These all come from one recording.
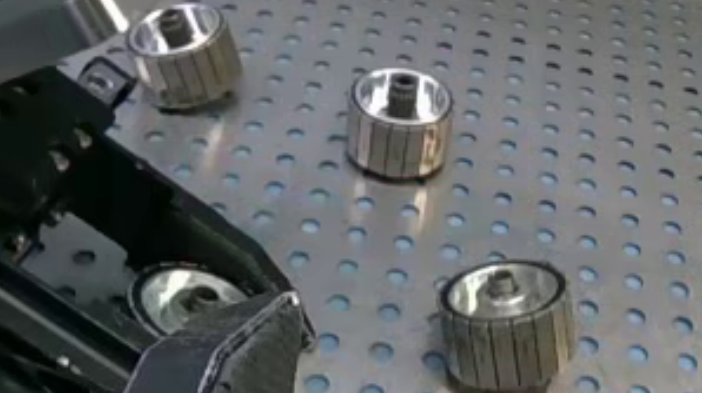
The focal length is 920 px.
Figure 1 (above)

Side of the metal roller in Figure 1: right.
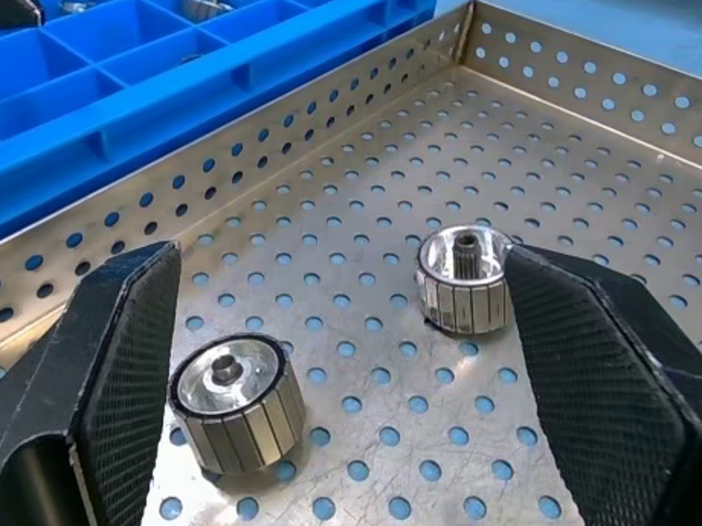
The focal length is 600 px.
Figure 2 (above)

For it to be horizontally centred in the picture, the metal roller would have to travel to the right.
